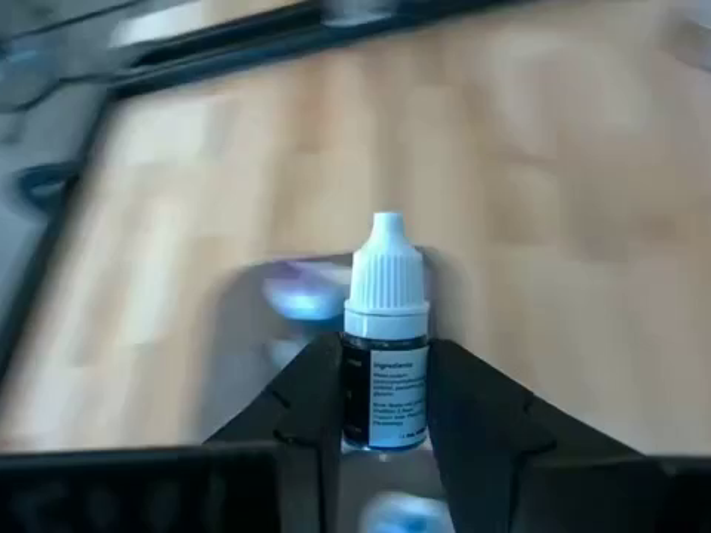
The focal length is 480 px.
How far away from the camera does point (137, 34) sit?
63.0cm

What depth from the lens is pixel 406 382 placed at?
96 mm

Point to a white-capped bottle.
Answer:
[384,356]

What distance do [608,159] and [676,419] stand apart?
7.70 inches

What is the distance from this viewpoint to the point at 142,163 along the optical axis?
51.6 centimetres

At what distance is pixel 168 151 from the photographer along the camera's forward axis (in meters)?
0.516

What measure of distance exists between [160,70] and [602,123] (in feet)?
1.618

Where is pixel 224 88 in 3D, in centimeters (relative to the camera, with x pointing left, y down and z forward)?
(15.2, -20.6, 55.1)

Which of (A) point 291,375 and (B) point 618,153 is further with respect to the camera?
(B) point 618,153

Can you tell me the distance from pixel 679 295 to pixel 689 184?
3.57 inches

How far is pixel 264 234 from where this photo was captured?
417 mm

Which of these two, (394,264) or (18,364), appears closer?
(394,264)

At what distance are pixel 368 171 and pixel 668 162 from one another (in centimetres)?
23.0

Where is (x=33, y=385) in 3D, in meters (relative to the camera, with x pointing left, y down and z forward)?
(0.271, 0.100, 0.393)

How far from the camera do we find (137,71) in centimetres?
59.0

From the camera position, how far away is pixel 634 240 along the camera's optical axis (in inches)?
12.89

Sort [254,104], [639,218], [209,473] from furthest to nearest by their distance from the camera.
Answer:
[254,104], [639,218], [209,473]

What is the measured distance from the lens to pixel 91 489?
0.034 metres
